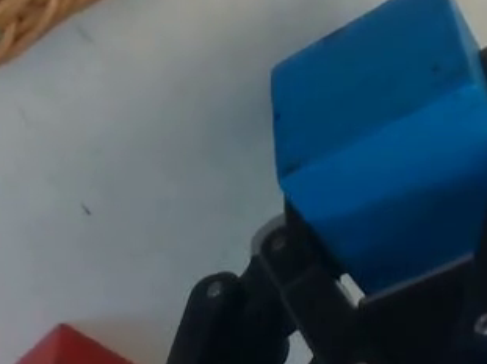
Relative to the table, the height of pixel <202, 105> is 0.0 centimeters.
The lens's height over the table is 28.9 centimeters.
